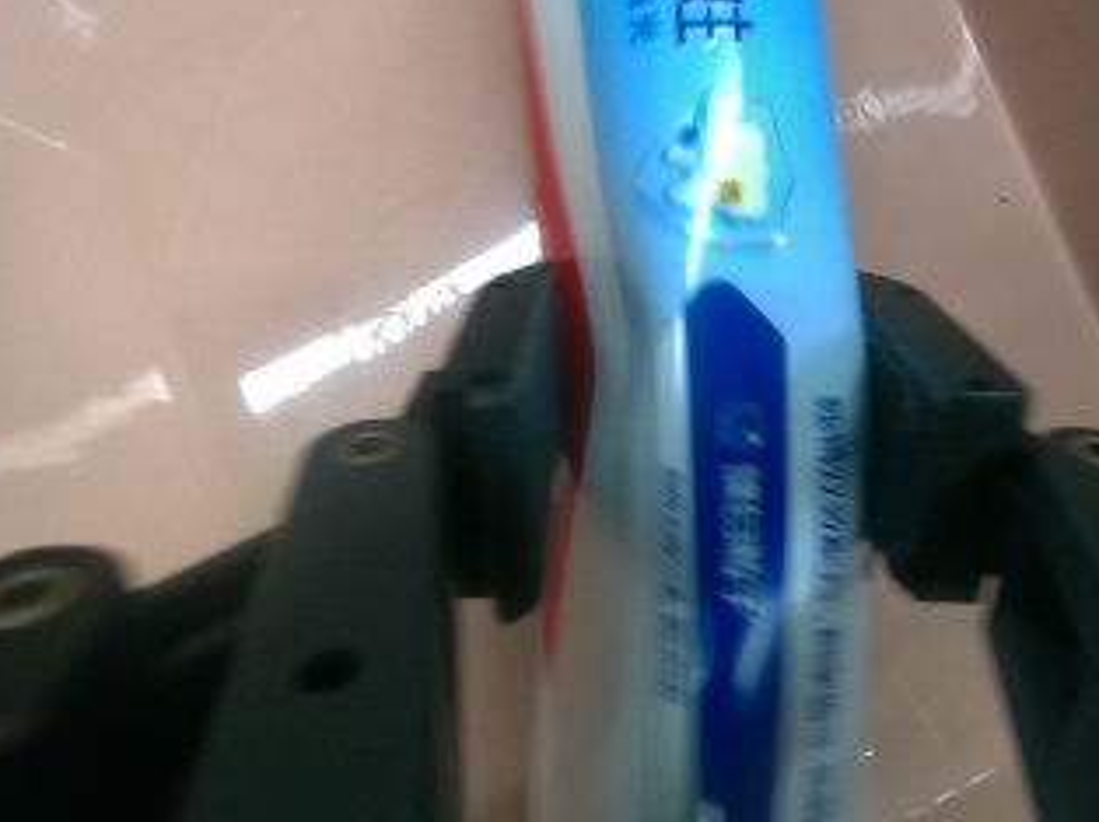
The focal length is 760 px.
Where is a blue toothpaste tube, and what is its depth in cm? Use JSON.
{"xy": [701, 690], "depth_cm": 9.0}
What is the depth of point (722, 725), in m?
0.090
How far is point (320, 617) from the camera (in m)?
0.057
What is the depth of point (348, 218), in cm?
14.8
